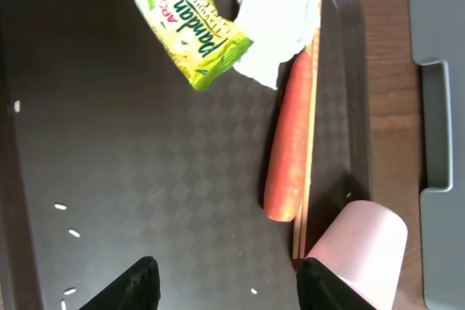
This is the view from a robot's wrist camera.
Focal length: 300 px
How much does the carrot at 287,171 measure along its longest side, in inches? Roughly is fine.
5
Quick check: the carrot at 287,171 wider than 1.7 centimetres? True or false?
true
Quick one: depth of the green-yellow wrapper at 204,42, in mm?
209
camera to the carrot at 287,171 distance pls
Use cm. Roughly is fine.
23
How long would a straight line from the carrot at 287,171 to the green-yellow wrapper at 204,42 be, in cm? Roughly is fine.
11
